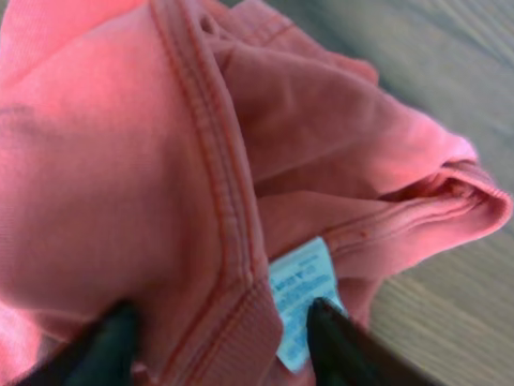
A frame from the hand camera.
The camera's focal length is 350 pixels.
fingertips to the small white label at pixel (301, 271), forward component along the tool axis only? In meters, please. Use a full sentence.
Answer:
Projected onto the approach axis, the distance from the fingertips to the small white label at pixel (301, 271) comes to 0.024 meters.
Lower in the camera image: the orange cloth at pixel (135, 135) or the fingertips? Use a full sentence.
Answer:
The fingertips are lower in the camera image.
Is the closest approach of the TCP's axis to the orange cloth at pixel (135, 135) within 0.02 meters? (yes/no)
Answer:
no
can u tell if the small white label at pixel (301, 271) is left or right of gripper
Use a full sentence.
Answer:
Relative to the end effector, the small white label at pixel (301, 271) falls on the right.
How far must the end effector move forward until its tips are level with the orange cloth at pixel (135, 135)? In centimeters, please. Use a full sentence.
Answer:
The axial distance from the jaws to the orange cloth at pixel (135, 135) is 1.8 centimeters.
